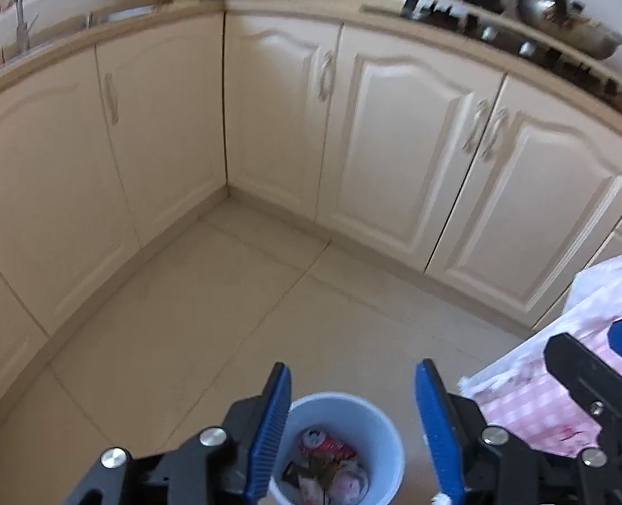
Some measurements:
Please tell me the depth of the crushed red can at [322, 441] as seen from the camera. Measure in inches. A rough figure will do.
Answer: 26
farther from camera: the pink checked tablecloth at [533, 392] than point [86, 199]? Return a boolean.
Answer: False
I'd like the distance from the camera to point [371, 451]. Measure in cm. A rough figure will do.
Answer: 64
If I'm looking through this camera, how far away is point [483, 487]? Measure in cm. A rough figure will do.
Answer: 5
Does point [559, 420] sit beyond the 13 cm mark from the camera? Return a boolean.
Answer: True
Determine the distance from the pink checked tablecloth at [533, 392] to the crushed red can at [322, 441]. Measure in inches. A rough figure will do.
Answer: 20
